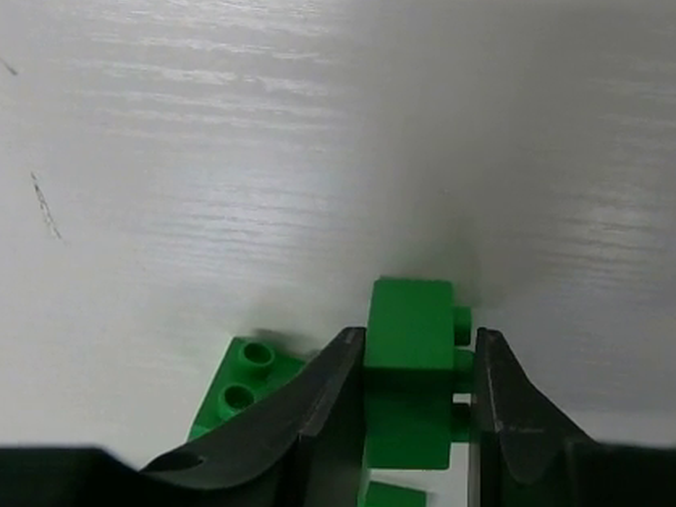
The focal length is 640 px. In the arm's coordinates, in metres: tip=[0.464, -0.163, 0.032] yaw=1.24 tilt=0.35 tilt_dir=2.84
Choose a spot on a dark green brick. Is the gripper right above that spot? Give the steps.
Dark green brick: at (409, 313)
Where the gripper would land: (405, 344)
Gap right in the image ≈ 0.002 m
Gap up in the image ≈ 0.009 m
Image right, in the arm's axes = (cos(yaw), sin(yaw)) = (cos(1.24), sin(1.24)) = (0.325, 0.946)
Image up, in the arm's axes = (-sin(yaw), cos(yaw)) = (-0.946, 0.325)
Move = gap right × image right + gap up × image up = 0.002 × (0.325, 0.946) + 0.009 × (-0.946, 0.325) = (-0.008, 0.005) m
Goal = tip + move = (0.464, -0.163) + (-0.008, 0.005) = (0.456, -0.158) m
Length of the move = √((-0.008)² + 0.005²) = 0.009 m
Lined up (within 0.02 m)? 0.009 < 0.02, so yes
